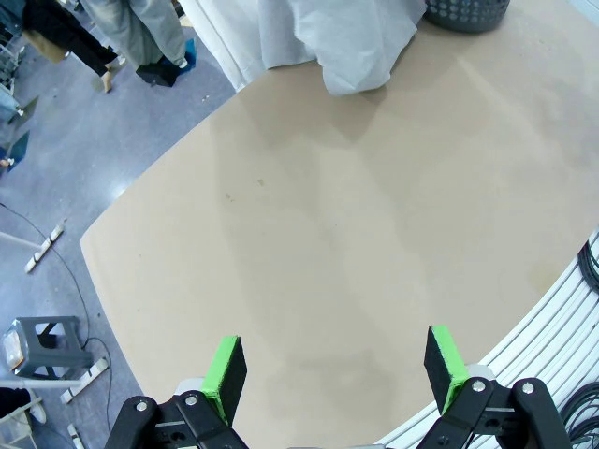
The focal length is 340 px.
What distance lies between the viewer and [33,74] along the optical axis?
2641 millimetres

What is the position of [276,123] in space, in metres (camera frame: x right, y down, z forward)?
(-0.036, -0.174, 0.541)

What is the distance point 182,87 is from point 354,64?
171.7 cm

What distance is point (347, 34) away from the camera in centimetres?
39.9

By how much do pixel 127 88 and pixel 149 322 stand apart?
6.814 ft

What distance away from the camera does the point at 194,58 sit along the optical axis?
188.3 centimetres

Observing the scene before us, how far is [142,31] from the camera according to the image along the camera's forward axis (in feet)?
5.471

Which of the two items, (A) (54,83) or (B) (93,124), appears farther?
(A) (54,83)

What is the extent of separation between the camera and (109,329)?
4.992 feet

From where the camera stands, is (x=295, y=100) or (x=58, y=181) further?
(x=58, y=181)

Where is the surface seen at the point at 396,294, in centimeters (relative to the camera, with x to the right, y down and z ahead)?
(12.9, 8.6, 42.6)

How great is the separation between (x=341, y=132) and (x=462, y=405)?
0.474 m

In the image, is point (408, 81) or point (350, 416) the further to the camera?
point (408, 81)

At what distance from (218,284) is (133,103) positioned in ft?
6.363

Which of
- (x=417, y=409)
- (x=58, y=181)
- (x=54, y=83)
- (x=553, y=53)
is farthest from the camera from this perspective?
(x=54, y=83)

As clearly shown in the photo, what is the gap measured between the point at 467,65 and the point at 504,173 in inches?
8.31

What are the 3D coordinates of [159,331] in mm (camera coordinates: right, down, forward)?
(-224, 166, 497)

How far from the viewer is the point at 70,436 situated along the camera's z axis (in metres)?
1.431

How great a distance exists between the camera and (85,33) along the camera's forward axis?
1.722 metres

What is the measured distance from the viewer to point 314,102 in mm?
536

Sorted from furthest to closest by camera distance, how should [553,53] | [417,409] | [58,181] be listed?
[58,181]
[553,53]
[417,409]

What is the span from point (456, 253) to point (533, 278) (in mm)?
120

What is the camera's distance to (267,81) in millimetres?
573
